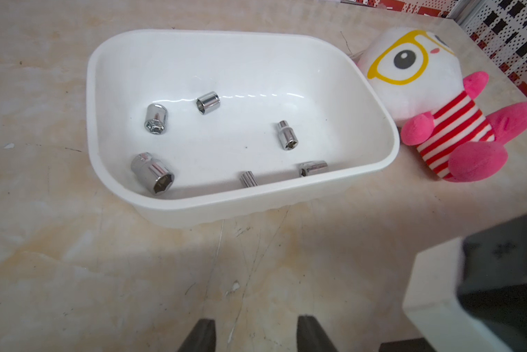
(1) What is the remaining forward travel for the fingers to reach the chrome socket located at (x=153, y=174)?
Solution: ~4.5 in
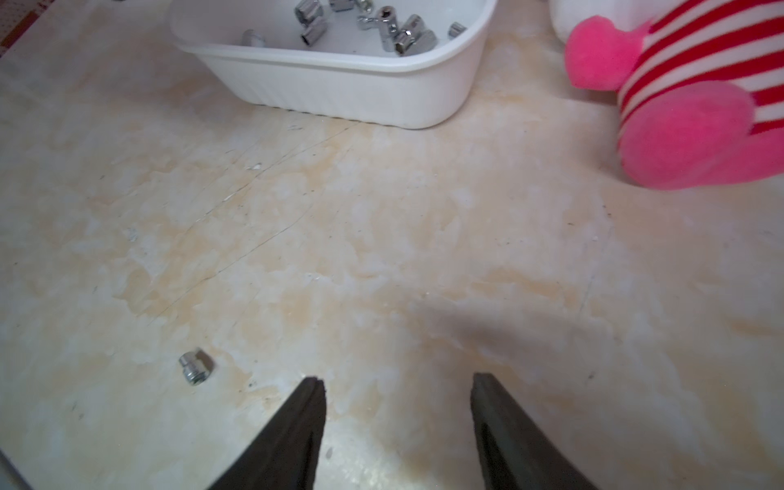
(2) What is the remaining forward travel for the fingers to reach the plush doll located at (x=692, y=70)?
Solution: ~3.4 in
